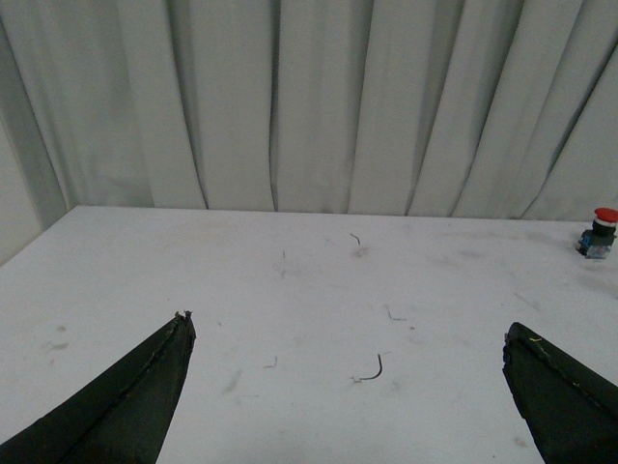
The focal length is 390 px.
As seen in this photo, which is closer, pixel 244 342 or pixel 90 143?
pixel 244 342

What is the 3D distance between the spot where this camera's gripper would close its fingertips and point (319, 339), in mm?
354

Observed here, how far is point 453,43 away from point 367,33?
122mm

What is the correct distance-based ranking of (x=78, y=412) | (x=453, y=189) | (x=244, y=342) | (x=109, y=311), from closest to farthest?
(x=78, y=412)
(x=244, y=342)
(x=109, y=311)
(x=453, y=189)

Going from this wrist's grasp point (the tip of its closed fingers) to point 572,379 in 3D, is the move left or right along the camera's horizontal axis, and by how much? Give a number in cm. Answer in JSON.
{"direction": "right", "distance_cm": 4.4}

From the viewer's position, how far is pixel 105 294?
50.0 cm

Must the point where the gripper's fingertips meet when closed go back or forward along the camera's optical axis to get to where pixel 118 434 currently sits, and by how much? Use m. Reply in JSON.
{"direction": "back", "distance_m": 0.032}

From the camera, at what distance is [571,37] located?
52.0 cm

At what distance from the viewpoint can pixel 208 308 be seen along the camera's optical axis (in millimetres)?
481

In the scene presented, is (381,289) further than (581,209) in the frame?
No

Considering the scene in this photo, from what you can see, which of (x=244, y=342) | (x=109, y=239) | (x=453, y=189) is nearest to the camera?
(x=244, y=342)

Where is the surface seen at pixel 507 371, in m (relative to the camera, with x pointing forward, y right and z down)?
(0.098, 0.051, 0.034)

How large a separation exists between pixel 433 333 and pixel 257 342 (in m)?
0.207

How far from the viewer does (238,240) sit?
24.44 inches

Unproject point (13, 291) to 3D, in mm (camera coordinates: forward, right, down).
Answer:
(500, -390, 71)

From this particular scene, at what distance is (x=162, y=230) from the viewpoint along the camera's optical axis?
0.640 metres

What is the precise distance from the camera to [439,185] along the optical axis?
660 mm

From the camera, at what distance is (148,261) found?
1.854ft

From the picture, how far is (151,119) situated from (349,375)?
0.476m

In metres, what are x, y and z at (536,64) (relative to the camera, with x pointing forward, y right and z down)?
(0.532, 0.316, -0.242)

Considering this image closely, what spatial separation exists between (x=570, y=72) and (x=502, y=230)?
262 millimetres

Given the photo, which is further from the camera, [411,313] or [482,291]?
[482,291]

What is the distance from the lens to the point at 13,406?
14.05 inches

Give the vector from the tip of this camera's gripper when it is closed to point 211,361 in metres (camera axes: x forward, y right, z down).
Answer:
(0.307, -0.113, 0.110)

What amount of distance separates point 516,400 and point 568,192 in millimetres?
713

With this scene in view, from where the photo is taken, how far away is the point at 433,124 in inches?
23.49

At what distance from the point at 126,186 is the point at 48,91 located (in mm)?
182
